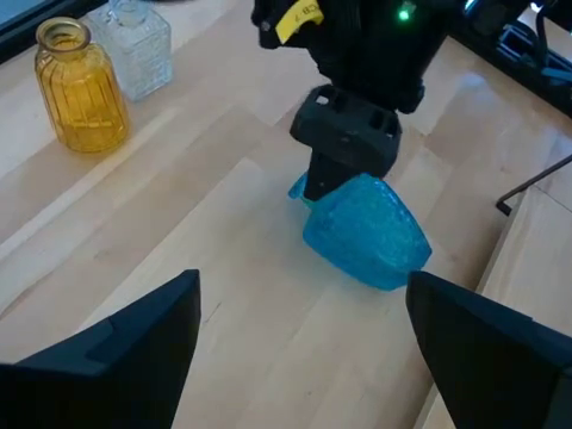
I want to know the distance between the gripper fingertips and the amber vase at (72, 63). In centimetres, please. The separation between the fingertips and the amber vase at (72, 63) measures 26.7 cm.
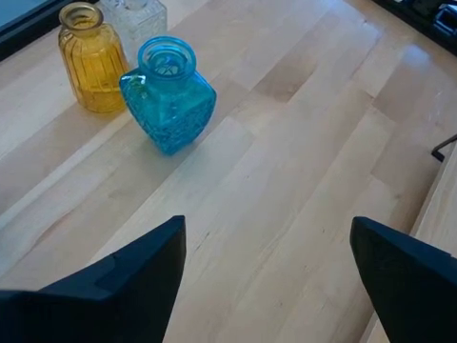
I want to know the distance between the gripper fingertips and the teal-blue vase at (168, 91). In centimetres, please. The separation between the fingertips and the teal-blue vase at (168, 91) measures 19.3 cm.
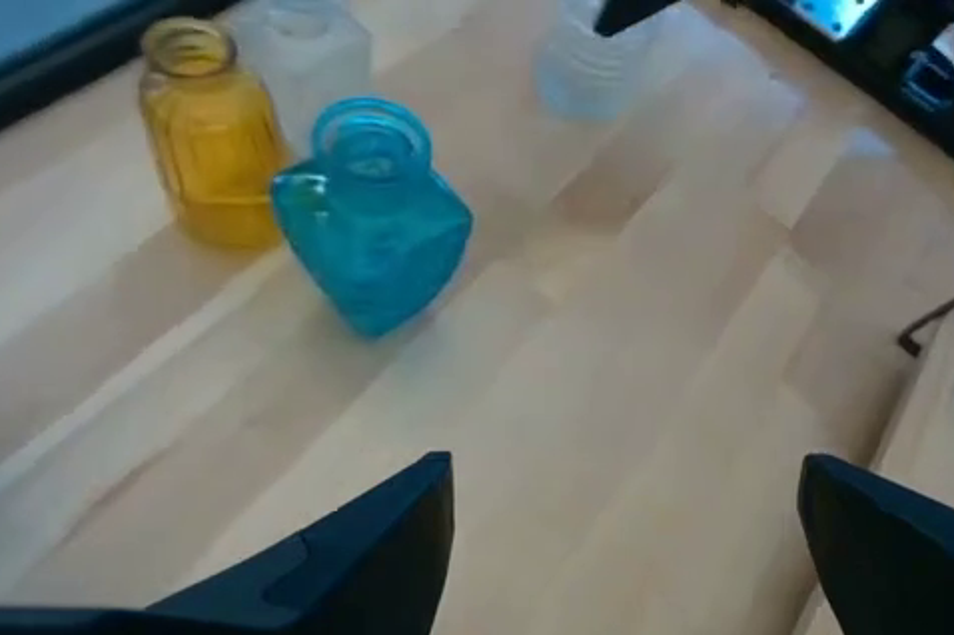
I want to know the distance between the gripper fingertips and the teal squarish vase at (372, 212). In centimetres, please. The separation between the fingertips and the teal squarish vase at (372, 212) measures 20.2 cm.
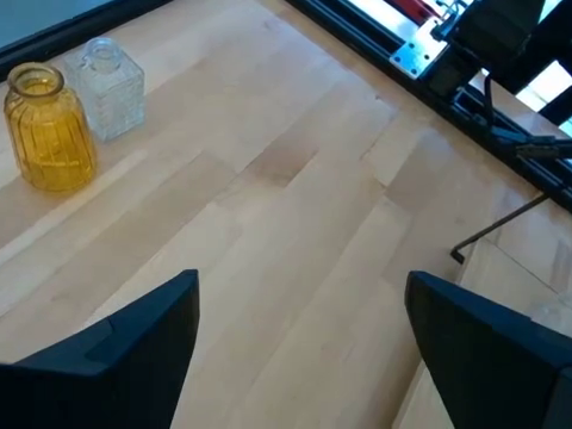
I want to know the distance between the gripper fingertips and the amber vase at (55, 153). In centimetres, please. The separation between the fingertips and the amber vase at (55, 153) measures 28.6 cm.
